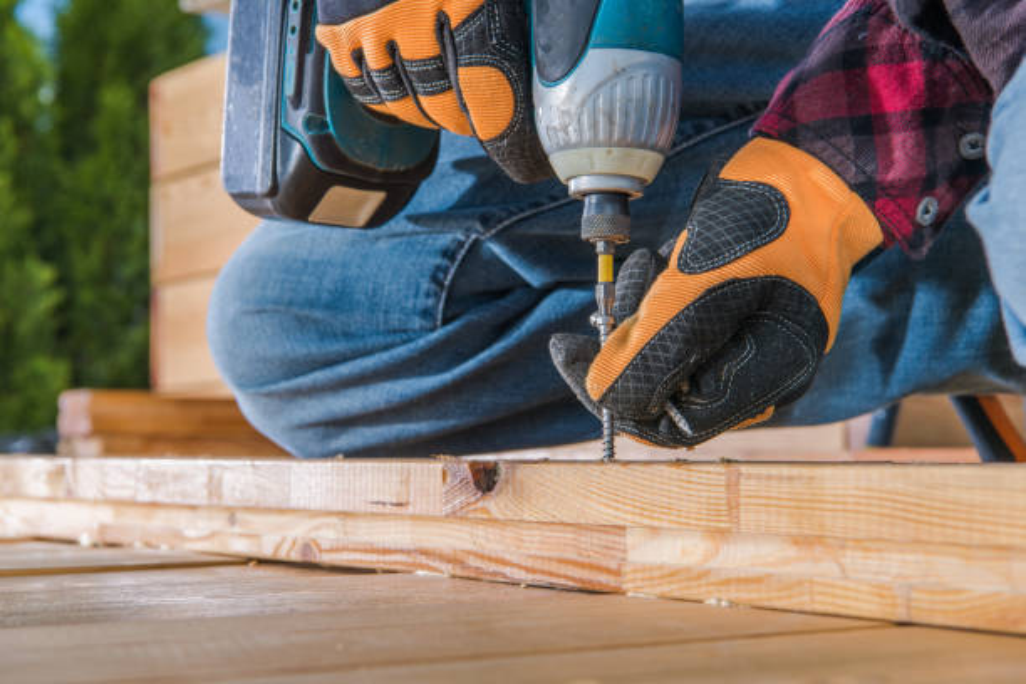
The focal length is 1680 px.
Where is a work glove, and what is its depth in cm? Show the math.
Location: (728, 302)
Edges: (617, 426), (839, 178)
Size in the image = sqrt((839 - 617)^2 + (426 - 178)^2) = 333 px
Actual size: about 14.5 cm
Distance = focal length * actual size / size in the image = 1680 * 14.5 / 333 = 73.2 cm
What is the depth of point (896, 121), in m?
0.782
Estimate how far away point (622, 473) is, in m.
0.654
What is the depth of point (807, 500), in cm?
60.5
